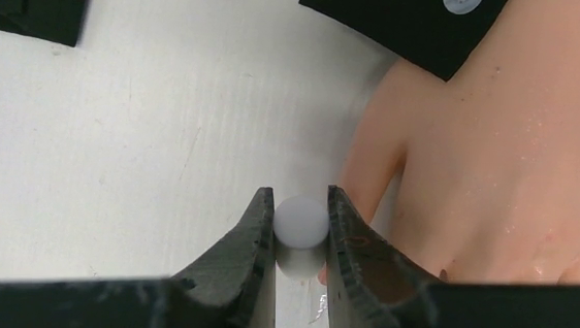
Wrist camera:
> I need the actual distance from the spot at <175, 91> to the spot at <452, 208>, not the on-screen one.
0.119 m
> Work out how far the spot at <235, 243> is from the camera's viewpoint.
0.096 m
> Judging from the image, how far is the spot at <457, 162> from the spot at <246, 327>?
0.095 m
> Work out which of the spot at <452, 208> and the spot at <72, 82> is closer to the camera.
The spot at <452, 208>
> Camera-to-spot at <457, 162> range?
0.129 m
> The spot at <175, 91> and the spot at <246, 327>: which of them is farther from the lens?
The spot at <175, 91>
> Work out how far the spot at <572, 227> is from the camera's viewpoint.
0.125 m
